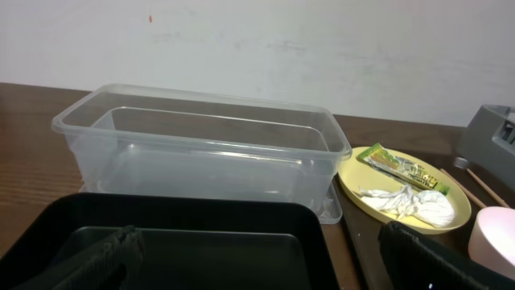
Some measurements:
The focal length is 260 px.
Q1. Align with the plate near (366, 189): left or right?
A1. right

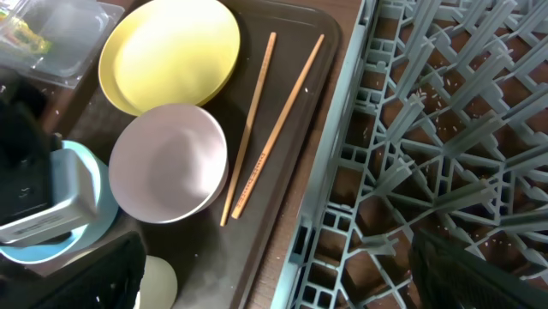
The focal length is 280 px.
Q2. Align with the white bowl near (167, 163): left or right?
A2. left

